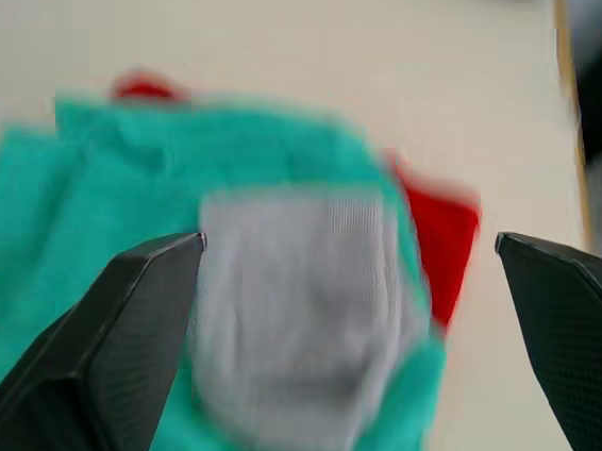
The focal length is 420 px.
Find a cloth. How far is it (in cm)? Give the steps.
Position in the image: (307, 319)
Edges: (195, 324), (426, 333)
Span in pixels = √((426 − 195)² + (333 − 324)²) = 231 px
Actual span ≈ 10.6 cm
Depth = focal length × actual span ÷ span in pixels = 420 × 10.6 ÷ 231 = 19.3 cm
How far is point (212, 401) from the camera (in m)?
0.18
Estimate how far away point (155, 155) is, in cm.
22.6
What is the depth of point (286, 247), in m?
0.21
